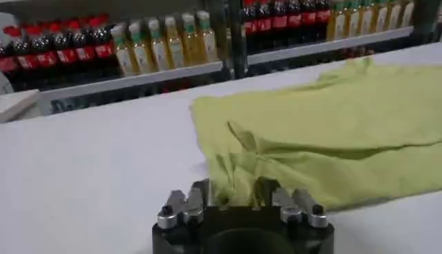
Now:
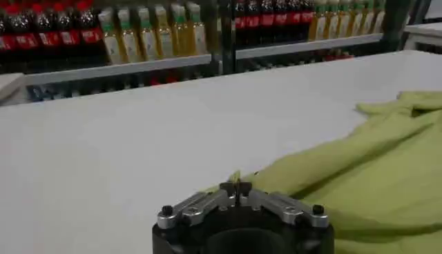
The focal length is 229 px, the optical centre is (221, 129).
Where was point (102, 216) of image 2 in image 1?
[61, 246]
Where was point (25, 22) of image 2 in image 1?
[45, 42]
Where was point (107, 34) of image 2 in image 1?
[119, 48]
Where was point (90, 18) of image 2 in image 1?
[103, 33]
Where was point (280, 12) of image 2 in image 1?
[294, 12]
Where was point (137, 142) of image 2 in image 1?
[121, 158]
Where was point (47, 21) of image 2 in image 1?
[64, 39]
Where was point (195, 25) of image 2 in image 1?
[205, 33]
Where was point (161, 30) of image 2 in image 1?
[171, 40]
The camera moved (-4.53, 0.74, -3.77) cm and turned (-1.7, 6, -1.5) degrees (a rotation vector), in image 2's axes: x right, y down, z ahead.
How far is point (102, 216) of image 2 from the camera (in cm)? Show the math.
Match in image 1: (61, 246)
Lens distortion: small
Without the rotation = (61, 246) rotated by (1.7, -6, 1.5) degrees = (22, 242)
Parallax in x = 22 - 102 = -80 px
Pixels from centre = 22 - 221 = -199 px
Depth = (focal length · move right - pixels from centre · move ahead) / parallax = (229 · (-4.53) - (-199) · (-3.77)) / (-80) = (-1037.37 - 750.23) / (-80) = -1787.6 / (-80) = 22.3 cm
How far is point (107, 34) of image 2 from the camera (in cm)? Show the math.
Match in image 1: (119, 48)
Lens distortion: small
Without the rotation = (119, 48) rotated by (1.7, -6, 1.5) degrees = (90, 32)
Parallax in x = 90 - 107 = -17 px
Pixels from centre = 90 - 221 = -131 px
Depth = (focal length · move right - pixels from centre · move ahead) / parallax = (229 · (-4.53) - (-131) · (-3.77)) / (-17) = (-1037.37 - 493.87) / (-17) = -1531.24 / (-17) = 90.1 cm
